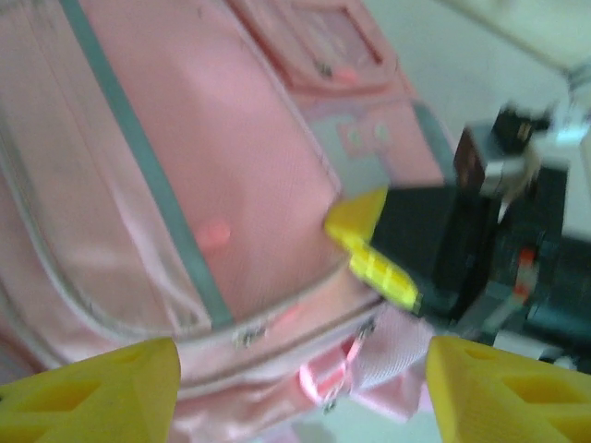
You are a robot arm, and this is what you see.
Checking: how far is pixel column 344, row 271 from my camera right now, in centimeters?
The depth is 21.9 centimeters.
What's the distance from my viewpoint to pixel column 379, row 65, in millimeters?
Somewhere near 340 millimeters.
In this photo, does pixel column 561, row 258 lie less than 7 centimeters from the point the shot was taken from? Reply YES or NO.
NO
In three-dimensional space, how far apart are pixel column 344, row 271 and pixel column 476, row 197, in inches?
Roughly 3.3 inches in a straight line.
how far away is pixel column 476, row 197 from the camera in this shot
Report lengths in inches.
I'd estimate 6.9 inches.
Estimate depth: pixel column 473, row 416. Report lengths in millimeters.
71 millimeters or so.
